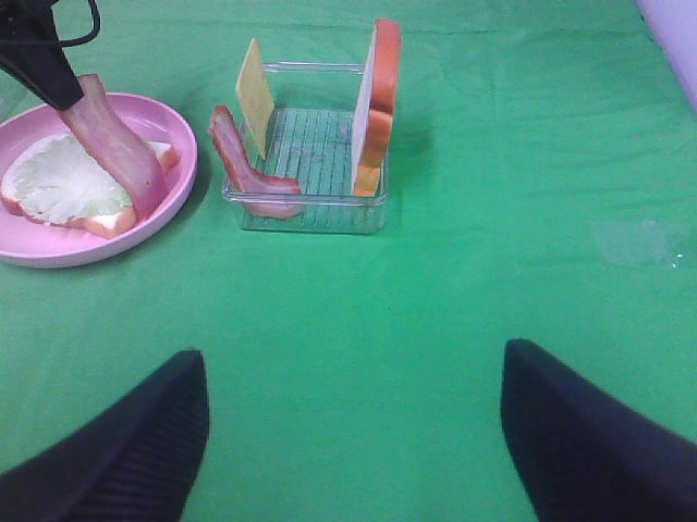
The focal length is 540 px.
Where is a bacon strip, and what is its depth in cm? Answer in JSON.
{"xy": [122, 152], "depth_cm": 44.4}
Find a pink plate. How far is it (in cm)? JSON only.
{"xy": [35, 245], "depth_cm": 45.2}
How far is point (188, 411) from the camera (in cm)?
10.5
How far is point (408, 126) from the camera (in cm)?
56.0
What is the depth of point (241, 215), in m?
0.46
